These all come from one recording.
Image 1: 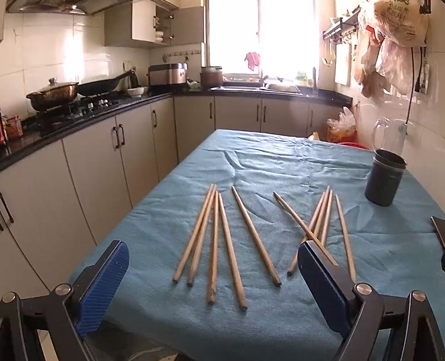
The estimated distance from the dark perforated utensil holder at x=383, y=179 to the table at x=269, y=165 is 28 cm.
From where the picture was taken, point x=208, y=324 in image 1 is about 18 cm away.
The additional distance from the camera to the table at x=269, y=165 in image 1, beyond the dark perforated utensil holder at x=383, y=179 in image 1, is 18 cm.
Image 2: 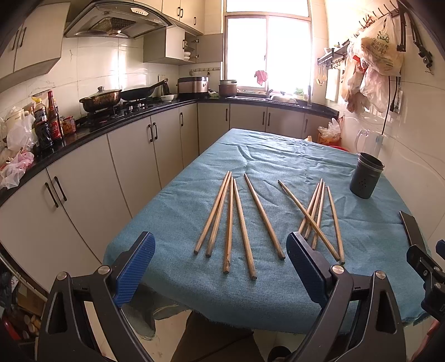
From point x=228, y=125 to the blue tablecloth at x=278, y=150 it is 124 cm.
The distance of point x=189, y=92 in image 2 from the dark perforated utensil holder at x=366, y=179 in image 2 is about 173 cm.
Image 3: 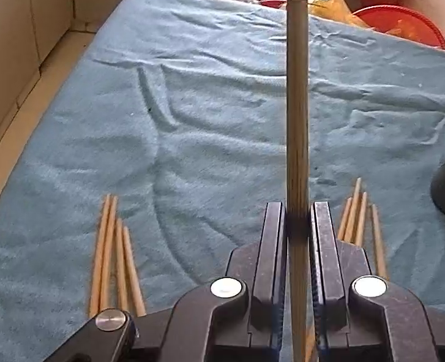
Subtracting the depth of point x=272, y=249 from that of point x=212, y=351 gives -3 cm.
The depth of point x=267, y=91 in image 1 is 158 cm.
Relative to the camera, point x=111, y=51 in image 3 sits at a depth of 46 cm.
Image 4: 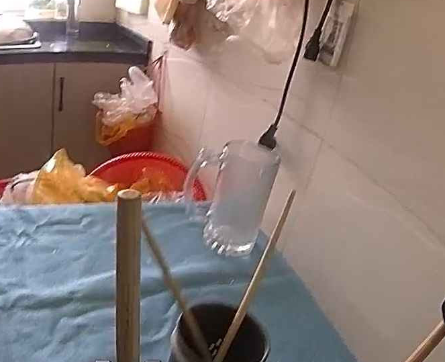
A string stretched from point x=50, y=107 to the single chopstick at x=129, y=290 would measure 145 cm.
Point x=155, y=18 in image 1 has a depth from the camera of 155 cm.
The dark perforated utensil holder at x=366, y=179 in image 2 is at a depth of 31 cm.
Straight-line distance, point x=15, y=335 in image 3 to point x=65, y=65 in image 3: 154 cm.
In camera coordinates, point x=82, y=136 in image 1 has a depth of 86 cm.
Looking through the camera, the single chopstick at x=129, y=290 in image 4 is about 10 cm away.
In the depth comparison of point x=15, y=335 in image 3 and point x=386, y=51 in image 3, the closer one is point x=15, y=335 in image 3.
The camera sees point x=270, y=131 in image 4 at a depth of 81 cm.
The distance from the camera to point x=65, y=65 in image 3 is 154 cm.
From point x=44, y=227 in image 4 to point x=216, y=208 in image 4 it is 25 cm.
